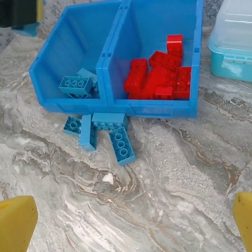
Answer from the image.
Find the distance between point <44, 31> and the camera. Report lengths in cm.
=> 67.1
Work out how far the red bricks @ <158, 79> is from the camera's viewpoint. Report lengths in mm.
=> 387
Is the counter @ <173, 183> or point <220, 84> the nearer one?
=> counter @ <173, 183>
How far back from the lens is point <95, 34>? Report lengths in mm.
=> 512
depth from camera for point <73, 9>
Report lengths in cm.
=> 46.6
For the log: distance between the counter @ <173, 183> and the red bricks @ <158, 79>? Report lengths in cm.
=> 19.3
